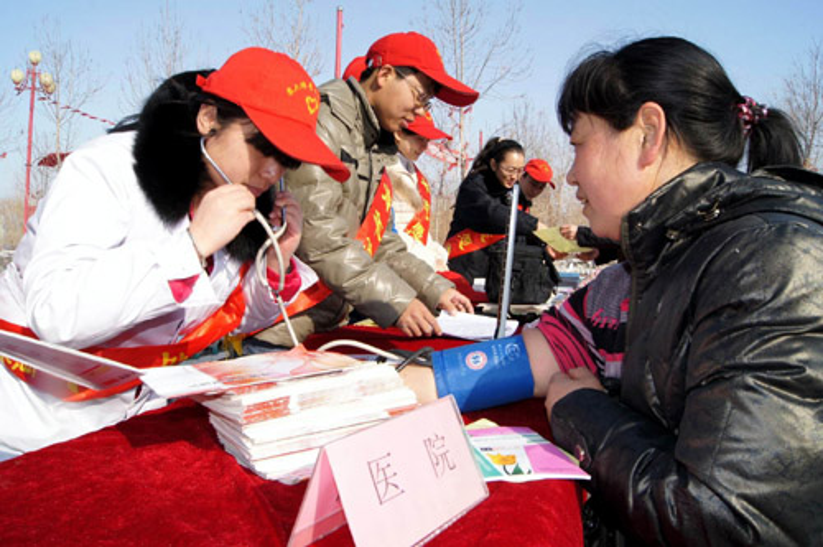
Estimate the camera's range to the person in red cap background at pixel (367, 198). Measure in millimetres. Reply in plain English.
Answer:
The camera sees the person in red cap background at pixel (367, 198) at a depth of 1863 mm.
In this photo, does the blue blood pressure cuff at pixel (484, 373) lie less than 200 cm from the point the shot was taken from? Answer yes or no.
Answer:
yes
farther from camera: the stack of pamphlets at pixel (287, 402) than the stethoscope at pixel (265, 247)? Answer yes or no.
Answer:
no
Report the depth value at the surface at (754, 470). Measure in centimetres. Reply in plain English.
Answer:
The camera is separated from the surface at (754, 470) by 78.4 cm.
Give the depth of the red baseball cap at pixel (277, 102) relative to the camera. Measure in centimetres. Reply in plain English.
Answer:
The depth of the red baseball cap at pixel (277, 102) is 117.7 cm.
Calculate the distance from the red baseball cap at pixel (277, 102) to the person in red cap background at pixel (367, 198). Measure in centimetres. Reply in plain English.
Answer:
The segment joining the red baseball cap at pixel (277, 102) and the person in red cap background at pixel (367, 198) has a length of 69.7 cm.
